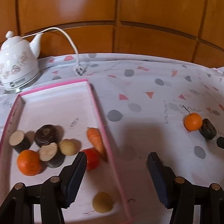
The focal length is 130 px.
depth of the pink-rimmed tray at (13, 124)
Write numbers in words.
twenty-two centimetres
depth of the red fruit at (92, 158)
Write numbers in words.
sixteen centimetres
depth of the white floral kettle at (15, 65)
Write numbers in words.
twenty-eight centimetres
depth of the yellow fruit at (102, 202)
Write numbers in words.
thirteen centimetres
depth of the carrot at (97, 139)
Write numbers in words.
nineteen centimetres
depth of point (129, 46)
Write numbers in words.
forty-seven centimetres
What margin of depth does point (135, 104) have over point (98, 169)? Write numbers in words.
twelve centimetres
